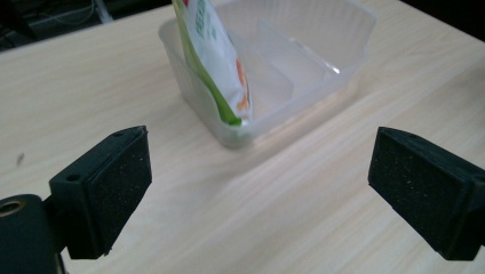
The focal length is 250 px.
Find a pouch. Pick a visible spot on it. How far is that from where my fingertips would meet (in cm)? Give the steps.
Where the fingertips would meet: pixel (264, 141), depth ≈ 11.2 cm
Pouch: pixel (212, 54), depth ≈ 21.6 cm
Ahead = object depth - fingertip depth = 21.6 - 11.2 = 10.4 cm
Right of the fingertips ≈ -3.6 cm
Down from the fingertips ≈ -7.4 cm
Total distance = sqrt(ahead^2 + right^2 + down^2) = sqrt(10.4^2 + (-3.6)^2 + (-7.4)^2) = 13.3 cm
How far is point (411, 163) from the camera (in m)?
0.076
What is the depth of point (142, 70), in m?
0.362
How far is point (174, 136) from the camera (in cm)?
29.6
